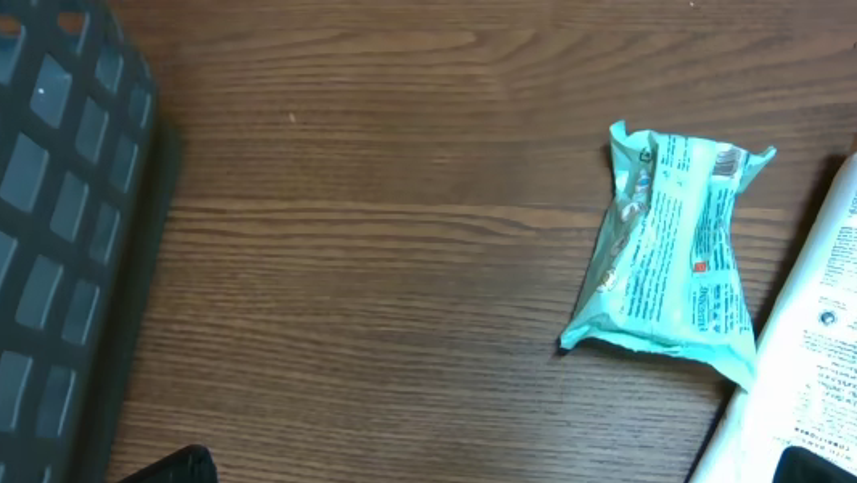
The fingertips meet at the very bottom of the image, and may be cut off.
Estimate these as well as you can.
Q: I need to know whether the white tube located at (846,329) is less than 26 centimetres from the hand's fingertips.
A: Yes
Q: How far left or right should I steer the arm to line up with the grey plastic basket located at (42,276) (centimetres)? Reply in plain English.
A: In the left-right direction, the grey plastic basket located at (42,276) is displaced from the claw by 16.2 centimetres left.
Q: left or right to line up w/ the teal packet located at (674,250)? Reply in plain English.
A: The teal packet located at (674,250) lies to the gripper's right.
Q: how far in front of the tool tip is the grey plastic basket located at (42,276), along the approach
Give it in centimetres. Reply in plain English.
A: Measured along the approach axis, the fingertips are short of the grey plastic basket located at (42,276) by 10.1 centimetres.
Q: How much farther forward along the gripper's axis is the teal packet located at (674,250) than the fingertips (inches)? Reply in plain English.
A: Ignoring sideways offset, the teal packet located at (674,250) is ahead of the fingertips along the tool axis by 5.6 inches.
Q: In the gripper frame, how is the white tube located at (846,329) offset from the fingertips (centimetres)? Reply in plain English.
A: In the tool frame, the offset from the fingertips to the white tube located at (846,329) is 14.5 centimetres right, 3.3 centimetres down and 11.0 centimetres forward.
